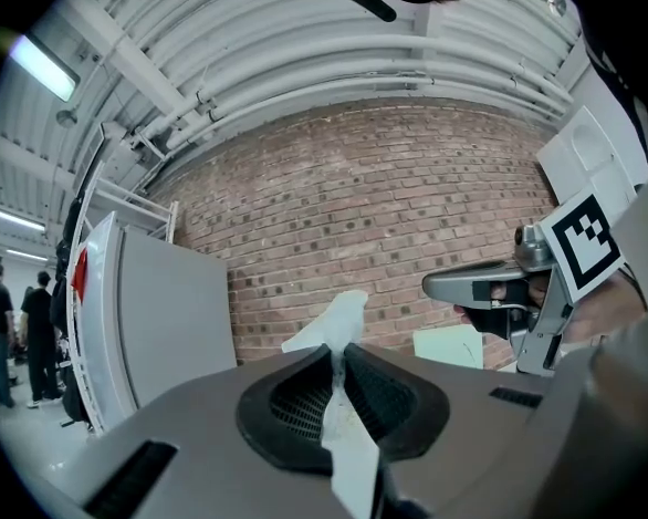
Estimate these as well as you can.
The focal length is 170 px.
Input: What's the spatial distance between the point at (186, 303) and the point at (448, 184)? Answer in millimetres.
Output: 1301mm.
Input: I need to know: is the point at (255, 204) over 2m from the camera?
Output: No.
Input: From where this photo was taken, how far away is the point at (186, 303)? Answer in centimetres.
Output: 49.9cm.
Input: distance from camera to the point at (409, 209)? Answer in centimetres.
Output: 72.0cm.
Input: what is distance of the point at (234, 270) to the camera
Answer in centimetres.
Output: 80.8cm.
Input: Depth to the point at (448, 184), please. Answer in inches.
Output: 28.1in.
